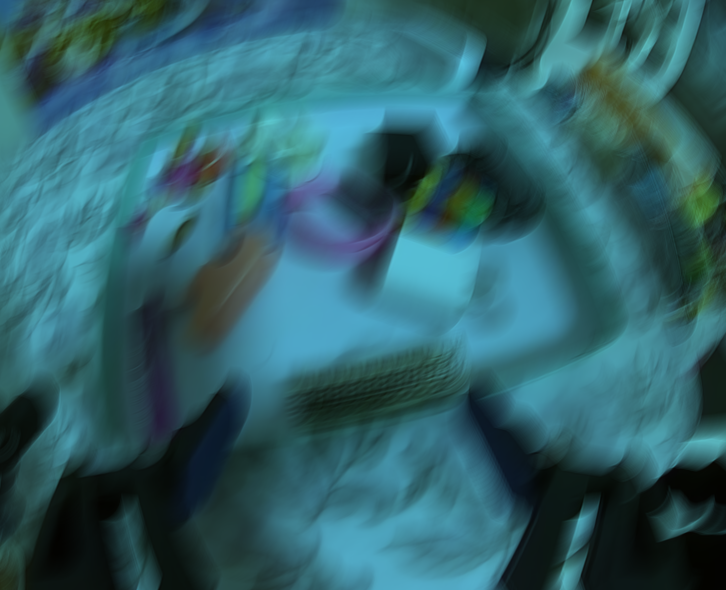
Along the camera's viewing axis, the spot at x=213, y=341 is 14.5 cm out.
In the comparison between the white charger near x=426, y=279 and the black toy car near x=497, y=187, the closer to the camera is the white charger.
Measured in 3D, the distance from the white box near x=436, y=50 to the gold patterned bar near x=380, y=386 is 33.2 cm.
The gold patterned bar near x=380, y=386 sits 13.8 cm from the camera.
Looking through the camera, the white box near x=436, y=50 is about 25.2 cm away.
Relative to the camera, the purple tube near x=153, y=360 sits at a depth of 14.0 cm.
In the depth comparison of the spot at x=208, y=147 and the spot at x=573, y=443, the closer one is the spot at x=573, y=443.
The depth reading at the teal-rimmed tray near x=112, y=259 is 15.1 cm.
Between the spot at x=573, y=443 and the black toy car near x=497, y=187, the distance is 16.6 cm.
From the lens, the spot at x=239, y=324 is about 16.2 cm away.
